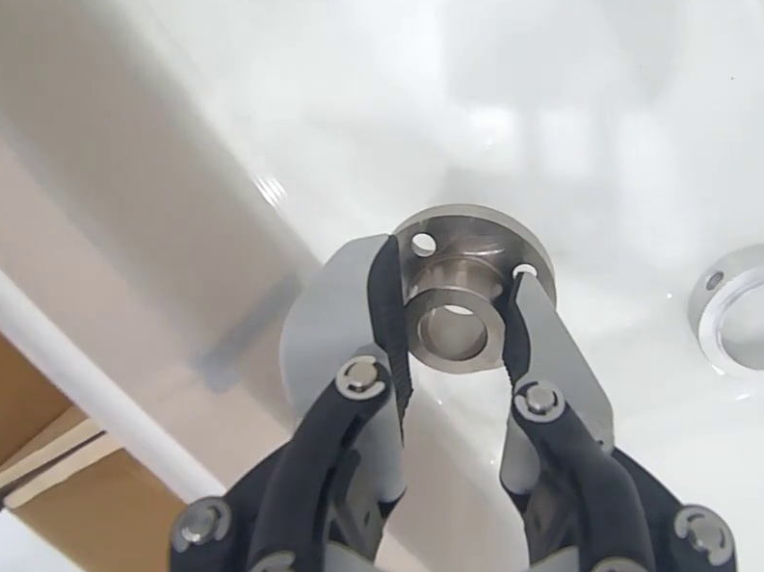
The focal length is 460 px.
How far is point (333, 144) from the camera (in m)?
0.171
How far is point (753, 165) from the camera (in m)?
0.145
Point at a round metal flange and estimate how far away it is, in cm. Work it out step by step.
Position in the image: (462, 257)
Edge pixels: (467, 204), (488, 367)
Size in the image = √((488 - 467)² + (367 - 204)²) = 164 px
True size ≈ 4.8 cm
Distance = focal length · true size / size in the image = 460 · 4.8 / 164 = 13.5 cm
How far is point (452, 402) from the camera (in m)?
0.217
